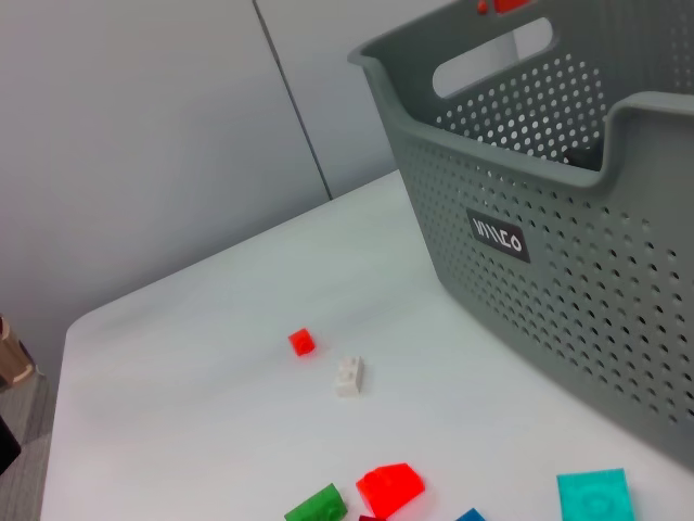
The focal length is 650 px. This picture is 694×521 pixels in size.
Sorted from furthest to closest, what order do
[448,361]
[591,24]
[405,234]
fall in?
[405,234] → [591,24] → [448,361]

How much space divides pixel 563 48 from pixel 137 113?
17.41 inches

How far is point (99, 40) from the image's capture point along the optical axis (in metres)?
0.677

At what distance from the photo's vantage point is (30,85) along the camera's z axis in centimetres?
67.5

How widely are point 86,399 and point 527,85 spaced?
45.4 centimetres

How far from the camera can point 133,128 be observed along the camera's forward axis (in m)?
0.718

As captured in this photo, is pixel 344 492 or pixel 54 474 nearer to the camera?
pixel 344 492

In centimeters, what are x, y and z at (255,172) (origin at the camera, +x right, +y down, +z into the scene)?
(-11.6, -10.9, 77.7)

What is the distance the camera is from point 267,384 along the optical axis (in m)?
0.497

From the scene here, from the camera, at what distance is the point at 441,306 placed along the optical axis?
50.6cm

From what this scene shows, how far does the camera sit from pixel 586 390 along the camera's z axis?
0.359 m

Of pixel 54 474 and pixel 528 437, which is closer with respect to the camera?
pixel 528 437

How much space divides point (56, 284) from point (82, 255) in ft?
0.154

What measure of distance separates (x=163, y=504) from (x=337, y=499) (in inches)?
5.20

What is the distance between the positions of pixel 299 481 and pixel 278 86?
0.484 m

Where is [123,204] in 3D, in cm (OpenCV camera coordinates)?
(-25.9, -6.8, 74.5)

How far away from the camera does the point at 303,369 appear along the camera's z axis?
1.635 ft

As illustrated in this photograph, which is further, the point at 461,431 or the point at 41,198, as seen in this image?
the point at 41,198

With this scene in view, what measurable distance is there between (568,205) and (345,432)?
8.55 inches

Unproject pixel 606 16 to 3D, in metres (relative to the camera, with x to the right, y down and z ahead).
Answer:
(0.195, -0.190, 0.510)

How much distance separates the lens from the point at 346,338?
51.5cm

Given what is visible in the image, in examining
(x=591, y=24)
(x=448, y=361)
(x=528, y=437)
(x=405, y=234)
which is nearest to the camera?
(x=528, y=437)

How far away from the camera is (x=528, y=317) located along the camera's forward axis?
1.230 ft
